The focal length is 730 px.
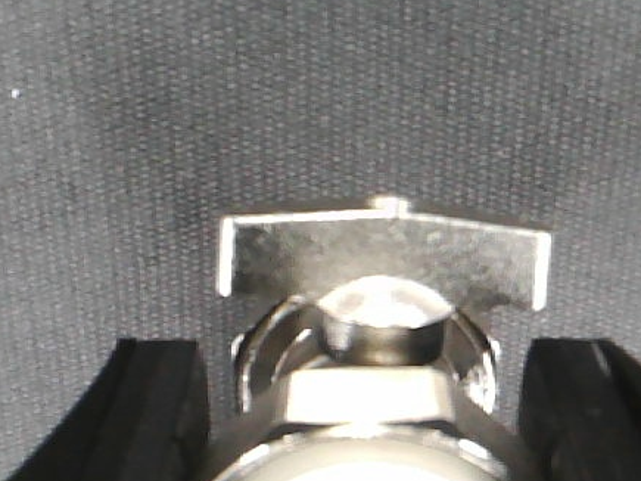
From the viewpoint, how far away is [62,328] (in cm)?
17.4

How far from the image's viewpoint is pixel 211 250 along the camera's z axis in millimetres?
164

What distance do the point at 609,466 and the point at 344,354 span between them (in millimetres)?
37

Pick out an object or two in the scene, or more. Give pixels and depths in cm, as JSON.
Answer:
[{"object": "handle", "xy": [379, 255], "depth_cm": 11.0}, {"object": "conveyor", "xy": [364, 14], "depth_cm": 14.6}]

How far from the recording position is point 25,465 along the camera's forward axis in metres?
0.085

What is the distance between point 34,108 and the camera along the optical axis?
0.157 meters

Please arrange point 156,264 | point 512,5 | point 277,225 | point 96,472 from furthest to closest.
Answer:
point 156,264 > point 512,5 > point 277,225 > point 96,472

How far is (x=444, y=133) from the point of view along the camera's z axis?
0.154 metres

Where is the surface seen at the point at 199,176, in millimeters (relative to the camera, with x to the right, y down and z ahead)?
(-26, -14, 160)

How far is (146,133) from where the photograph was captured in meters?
0.157

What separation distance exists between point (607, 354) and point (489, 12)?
3.00 inches

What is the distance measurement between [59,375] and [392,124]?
0.320 feet

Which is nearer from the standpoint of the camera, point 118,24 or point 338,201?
point 338,201

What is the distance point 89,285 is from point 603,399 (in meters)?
0.117

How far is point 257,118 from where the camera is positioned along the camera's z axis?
15.5 cm

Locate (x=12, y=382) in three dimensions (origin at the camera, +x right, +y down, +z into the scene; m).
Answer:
(-0.072, 0.033, 0.179)

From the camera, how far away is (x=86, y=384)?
17.8 centimetres
